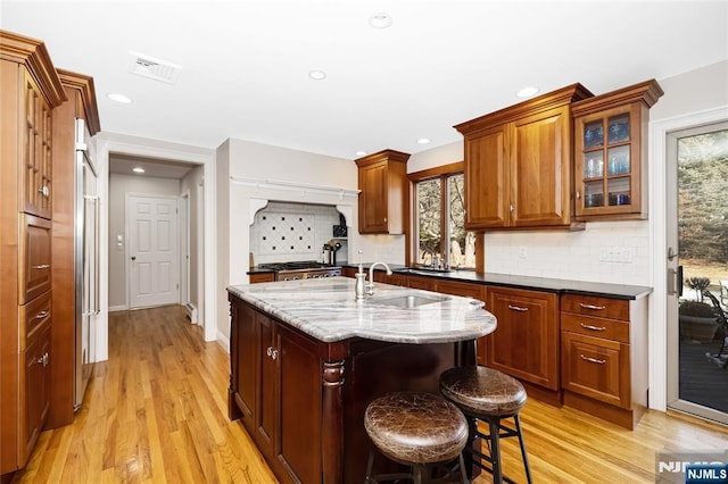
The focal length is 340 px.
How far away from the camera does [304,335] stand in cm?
149

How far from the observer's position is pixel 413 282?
151 inches

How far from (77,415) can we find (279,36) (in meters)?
3.00

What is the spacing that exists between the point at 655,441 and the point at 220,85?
12.8 ft

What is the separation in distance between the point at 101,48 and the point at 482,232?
11.8ft

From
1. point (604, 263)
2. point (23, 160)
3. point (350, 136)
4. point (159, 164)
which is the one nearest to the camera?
point (23, 160)

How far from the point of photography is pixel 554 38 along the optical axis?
6.63ft

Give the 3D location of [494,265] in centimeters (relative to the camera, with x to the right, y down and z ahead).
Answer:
(143, 26, 370)

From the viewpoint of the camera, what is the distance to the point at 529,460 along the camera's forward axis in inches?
77.1

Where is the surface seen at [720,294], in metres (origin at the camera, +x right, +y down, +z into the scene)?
(2.51, 0.37, 2.37)

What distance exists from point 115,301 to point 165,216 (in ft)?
5.59

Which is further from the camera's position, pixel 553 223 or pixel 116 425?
pixel 553 223

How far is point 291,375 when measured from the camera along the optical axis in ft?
5.26

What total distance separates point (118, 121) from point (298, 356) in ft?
11.1

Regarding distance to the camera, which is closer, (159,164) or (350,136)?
(350,136)

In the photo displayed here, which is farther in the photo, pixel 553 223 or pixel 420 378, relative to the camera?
pixel 553 223

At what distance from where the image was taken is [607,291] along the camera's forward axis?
241 cm

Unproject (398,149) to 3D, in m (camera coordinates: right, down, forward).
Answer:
(0.48, -1.28, 4.64)

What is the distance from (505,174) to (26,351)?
11.7 ft

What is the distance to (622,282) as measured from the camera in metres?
2.72

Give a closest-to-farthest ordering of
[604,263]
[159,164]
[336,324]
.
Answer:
[336,324]
[604,263]
[159,164]

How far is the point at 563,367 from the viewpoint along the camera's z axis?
257 cm

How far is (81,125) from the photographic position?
7.91 ft
